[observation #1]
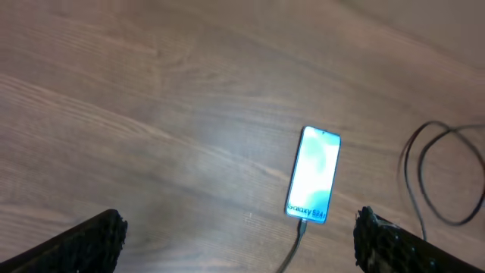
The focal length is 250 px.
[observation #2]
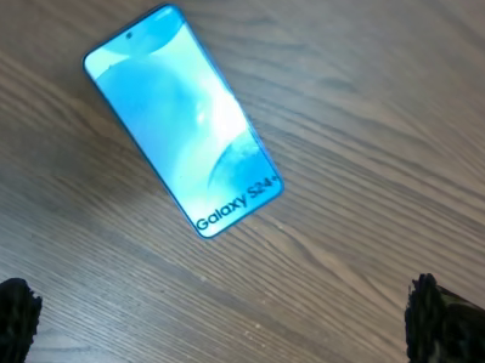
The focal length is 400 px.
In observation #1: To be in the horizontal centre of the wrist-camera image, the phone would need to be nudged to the left.
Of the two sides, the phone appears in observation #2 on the left.
